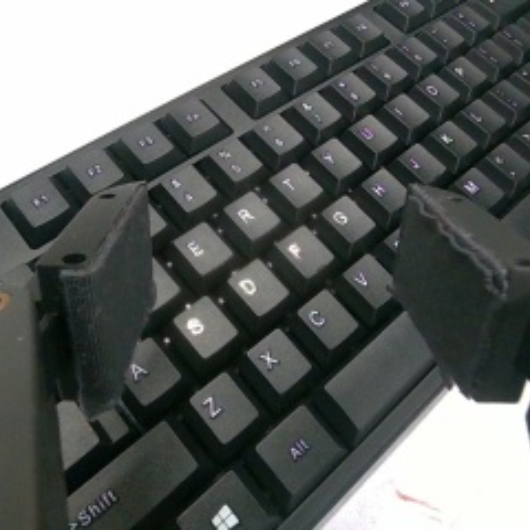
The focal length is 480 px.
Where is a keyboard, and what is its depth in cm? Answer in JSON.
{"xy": [513, 104], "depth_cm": 18.1}
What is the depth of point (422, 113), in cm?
17.3
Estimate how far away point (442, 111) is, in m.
0.176
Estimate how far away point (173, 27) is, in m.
0.213
